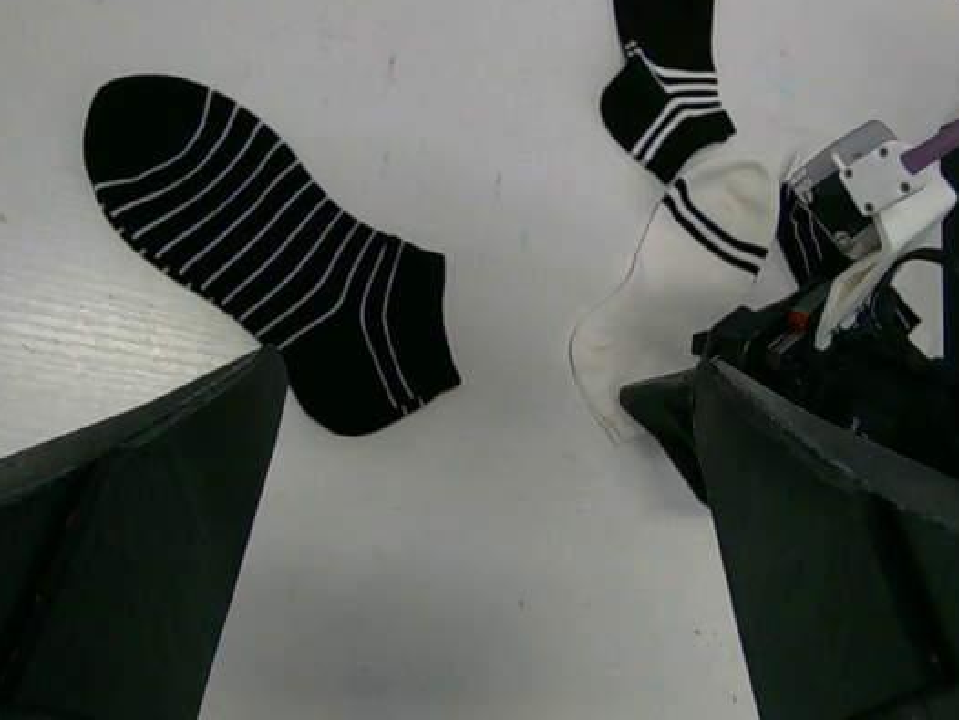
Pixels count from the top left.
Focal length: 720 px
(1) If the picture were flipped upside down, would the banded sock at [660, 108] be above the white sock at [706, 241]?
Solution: no
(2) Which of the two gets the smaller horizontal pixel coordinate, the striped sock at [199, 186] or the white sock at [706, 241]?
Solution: the striped sock
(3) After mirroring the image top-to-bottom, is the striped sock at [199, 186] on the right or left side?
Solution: left
